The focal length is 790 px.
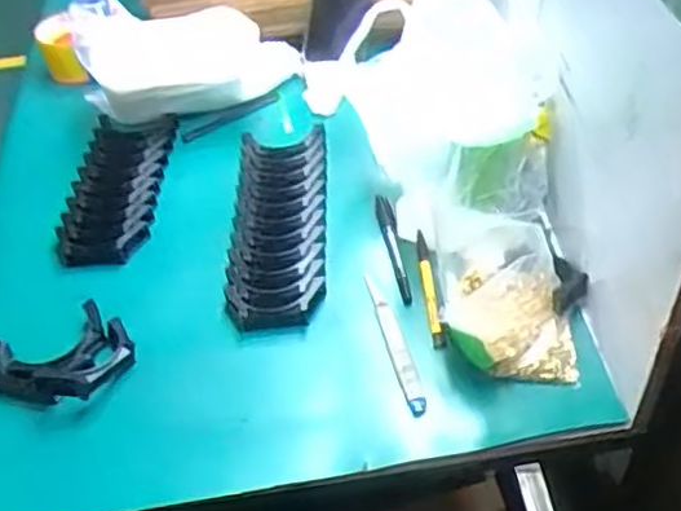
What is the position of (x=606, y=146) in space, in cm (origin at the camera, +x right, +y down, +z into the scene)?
(21.8, -8.9, 63.7)

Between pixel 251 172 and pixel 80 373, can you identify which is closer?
pixel 80 373

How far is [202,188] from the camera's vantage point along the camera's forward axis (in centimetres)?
83.9

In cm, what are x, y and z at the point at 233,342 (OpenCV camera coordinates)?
(-9.5, 7.7, 70.8)

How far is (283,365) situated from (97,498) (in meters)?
0.180

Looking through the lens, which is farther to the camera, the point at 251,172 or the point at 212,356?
the point at 251,172

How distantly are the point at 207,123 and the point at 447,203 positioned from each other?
0.350m

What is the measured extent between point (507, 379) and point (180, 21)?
53.7 cm

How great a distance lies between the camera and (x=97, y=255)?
775mm

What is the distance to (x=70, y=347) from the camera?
0.697m

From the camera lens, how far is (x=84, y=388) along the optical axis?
0.649 meters

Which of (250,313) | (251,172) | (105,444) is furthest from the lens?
(251,172)

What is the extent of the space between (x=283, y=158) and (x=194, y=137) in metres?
0.146

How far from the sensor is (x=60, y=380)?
654 mm

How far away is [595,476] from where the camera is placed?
44.67 inches

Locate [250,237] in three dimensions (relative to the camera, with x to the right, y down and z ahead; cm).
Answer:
(-8.6, -1.7, 76.3)

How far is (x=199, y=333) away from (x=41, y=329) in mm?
138

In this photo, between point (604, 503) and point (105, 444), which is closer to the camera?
point (105, 444)

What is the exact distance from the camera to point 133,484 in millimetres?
611

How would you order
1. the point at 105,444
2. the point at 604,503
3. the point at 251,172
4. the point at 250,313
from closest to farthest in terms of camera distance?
the point at 105,444
the point at 250,313
the point at 251,172
the point at 604,503

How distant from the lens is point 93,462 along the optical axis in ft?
2.054

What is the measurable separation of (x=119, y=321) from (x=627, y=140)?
1.480ft

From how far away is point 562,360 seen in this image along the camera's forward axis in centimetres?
65.0
